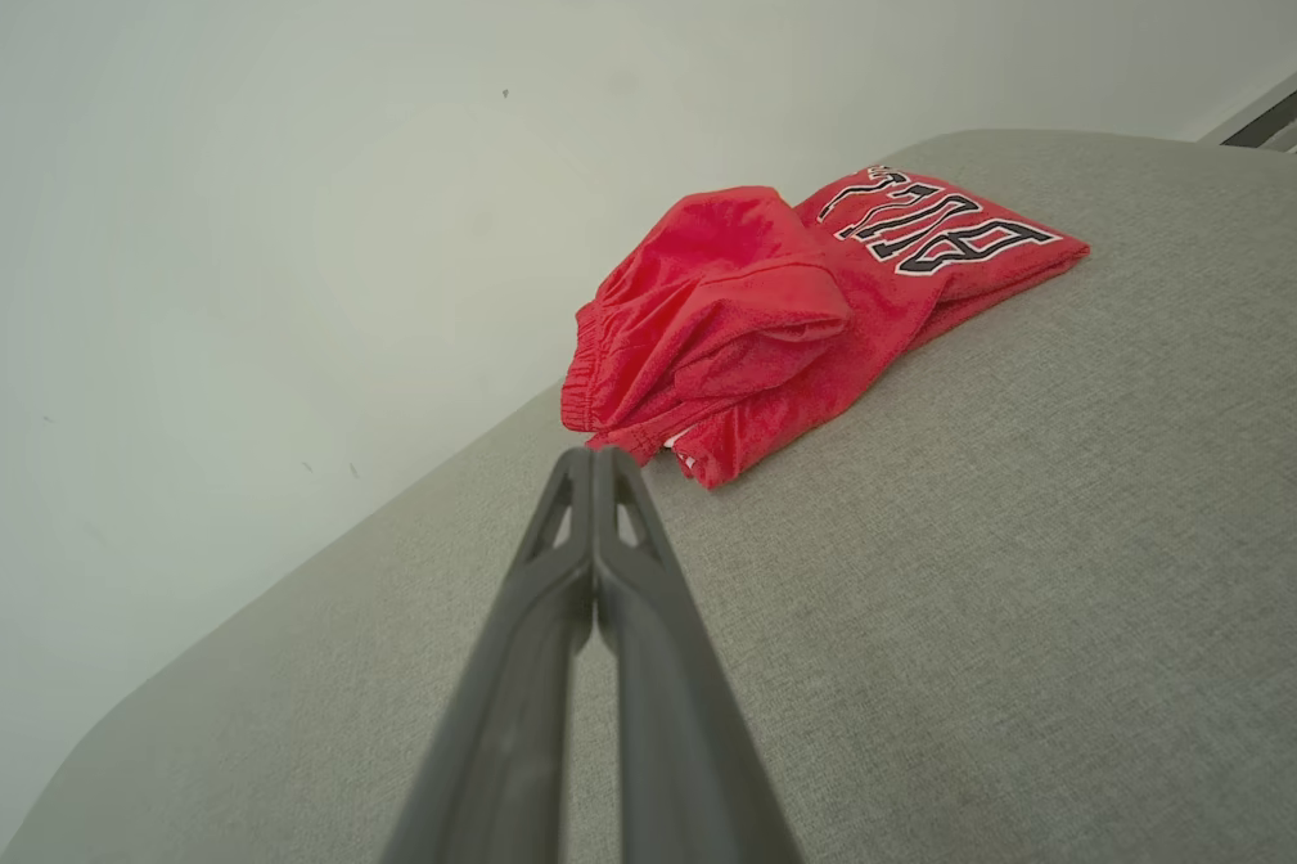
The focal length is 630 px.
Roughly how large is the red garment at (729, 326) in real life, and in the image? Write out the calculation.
Actual size ≈ 23.5 cm
Edges: (569, 428), (951, 186)
Size in pixels = √((951 - 569)² + (428 - 186)²) = 452 px
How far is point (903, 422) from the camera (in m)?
0.27
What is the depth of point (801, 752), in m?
0.20
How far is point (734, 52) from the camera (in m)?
0.56
